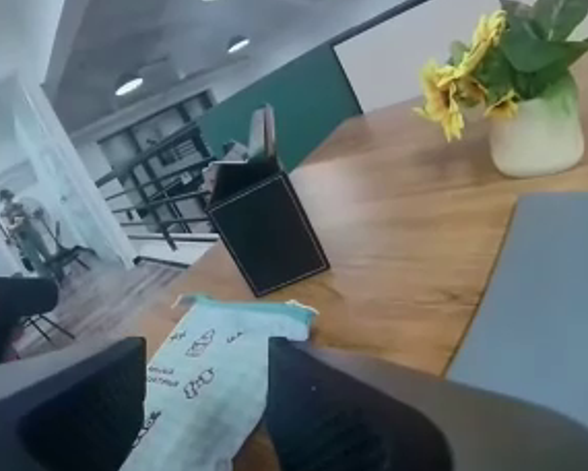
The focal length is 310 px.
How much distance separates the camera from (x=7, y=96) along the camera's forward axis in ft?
6.480

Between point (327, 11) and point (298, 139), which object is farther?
point (327, 11)

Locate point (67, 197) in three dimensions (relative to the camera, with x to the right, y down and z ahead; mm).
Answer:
(-2325, -338, 2651)

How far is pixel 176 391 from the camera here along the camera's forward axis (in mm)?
194

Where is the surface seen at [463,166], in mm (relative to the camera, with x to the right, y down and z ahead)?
(217, -80, 387)

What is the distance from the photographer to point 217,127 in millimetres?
1171

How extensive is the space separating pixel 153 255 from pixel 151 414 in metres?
2.647

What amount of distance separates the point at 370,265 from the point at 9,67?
10.829 ft

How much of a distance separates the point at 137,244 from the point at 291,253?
3.088 metres

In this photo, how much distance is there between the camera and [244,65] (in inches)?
189.08

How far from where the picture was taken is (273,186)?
0.292m

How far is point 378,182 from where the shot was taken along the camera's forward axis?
461 millimetres

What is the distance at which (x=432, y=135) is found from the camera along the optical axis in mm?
512

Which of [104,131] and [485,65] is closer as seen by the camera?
[485,65]

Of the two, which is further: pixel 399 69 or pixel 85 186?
pixel 85 186

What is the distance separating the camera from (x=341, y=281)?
1.033 feet

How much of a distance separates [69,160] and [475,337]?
10.072 ft

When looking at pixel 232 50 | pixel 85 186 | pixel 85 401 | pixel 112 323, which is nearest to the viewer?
pixel 85 401

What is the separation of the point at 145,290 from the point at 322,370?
2432 millimetres

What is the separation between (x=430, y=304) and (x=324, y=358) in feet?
0.615

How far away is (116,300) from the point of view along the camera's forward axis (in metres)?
2.224

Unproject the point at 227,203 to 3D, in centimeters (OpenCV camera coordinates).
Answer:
(-6.2, -3.0, 29.4)

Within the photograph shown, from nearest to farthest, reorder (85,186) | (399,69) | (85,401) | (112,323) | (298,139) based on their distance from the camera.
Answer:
(85,401) < (399,69) < (298,139) < (112,323) < (85,186)
